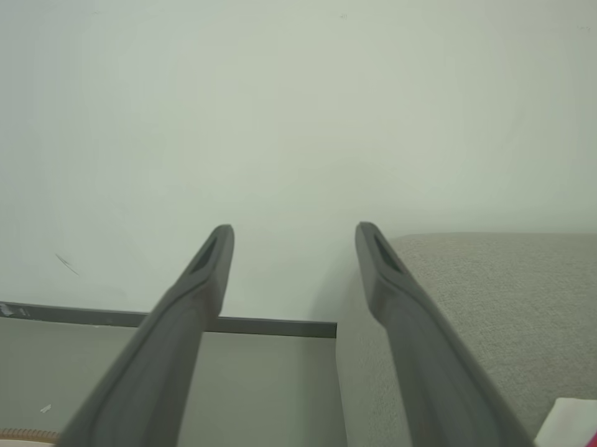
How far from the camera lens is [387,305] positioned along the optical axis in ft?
0.270

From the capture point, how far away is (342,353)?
1.528 ft

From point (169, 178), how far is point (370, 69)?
33.8cm

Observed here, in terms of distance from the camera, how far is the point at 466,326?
0.287 metres

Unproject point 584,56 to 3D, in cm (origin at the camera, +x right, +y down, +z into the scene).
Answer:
(36.4, -21.3, 39.4)

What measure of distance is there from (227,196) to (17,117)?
0.345m

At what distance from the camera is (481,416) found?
0.170 feet

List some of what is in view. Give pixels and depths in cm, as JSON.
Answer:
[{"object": "seat", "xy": [532, 292], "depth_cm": 31.3}]

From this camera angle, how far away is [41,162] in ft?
1.537

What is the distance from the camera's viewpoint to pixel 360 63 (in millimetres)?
403

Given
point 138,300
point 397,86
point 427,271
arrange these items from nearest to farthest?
point 427,271, point 397,86, point 138,300

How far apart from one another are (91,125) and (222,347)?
484 mm

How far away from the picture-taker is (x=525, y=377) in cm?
23.8

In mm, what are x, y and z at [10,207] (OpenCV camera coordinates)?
(-524, -30, 512)

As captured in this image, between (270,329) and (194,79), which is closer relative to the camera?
(194,79)

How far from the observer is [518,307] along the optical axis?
0.296 meters

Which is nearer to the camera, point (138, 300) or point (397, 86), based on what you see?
point (397, 86)

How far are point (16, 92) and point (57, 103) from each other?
0.064m
